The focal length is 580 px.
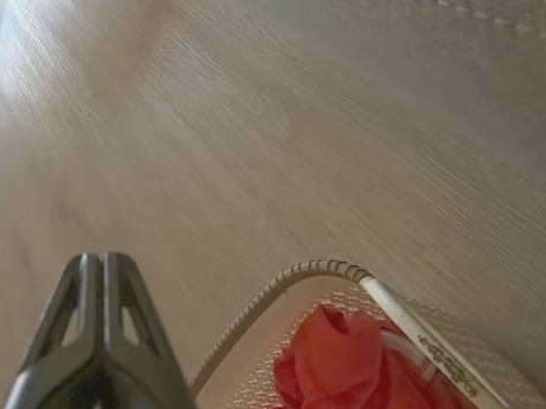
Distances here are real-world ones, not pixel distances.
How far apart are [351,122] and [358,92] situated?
30mm

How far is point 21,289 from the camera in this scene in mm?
1144

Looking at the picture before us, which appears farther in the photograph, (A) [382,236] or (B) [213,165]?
(B) [213,165]

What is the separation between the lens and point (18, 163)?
126.5 cm

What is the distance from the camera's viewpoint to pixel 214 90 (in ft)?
2.611

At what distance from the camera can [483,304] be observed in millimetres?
518

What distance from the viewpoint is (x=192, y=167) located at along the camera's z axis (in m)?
0.804

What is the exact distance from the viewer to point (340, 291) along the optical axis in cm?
45.5

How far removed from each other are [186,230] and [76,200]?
34.7cm

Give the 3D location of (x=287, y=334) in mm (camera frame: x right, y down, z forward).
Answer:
(8, 101, 474)

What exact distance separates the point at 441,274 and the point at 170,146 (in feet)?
1.436

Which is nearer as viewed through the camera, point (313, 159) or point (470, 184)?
point (470, 184)

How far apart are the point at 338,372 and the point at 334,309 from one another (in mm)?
45

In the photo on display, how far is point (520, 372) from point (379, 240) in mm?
154

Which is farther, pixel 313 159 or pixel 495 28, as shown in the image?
pixel 313 159

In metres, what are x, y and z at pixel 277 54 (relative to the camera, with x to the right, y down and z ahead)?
(0.005, -0.182, 0.721)

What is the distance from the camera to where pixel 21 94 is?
1327 mm

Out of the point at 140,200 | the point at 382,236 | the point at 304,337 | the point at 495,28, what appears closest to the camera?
the point at 495,28

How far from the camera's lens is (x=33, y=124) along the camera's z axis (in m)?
1.239

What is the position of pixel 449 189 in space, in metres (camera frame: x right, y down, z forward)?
(0.142, -0.013, 0.551)

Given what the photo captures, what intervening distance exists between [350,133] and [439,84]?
15.28 inches

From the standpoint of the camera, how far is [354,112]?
2.073 ft

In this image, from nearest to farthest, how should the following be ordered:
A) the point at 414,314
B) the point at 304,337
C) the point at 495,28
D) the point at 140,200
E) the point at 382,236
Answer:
the point at 495,28, the point at 414,314, the point at 304,337, the point at 382,236, the point at 140,200
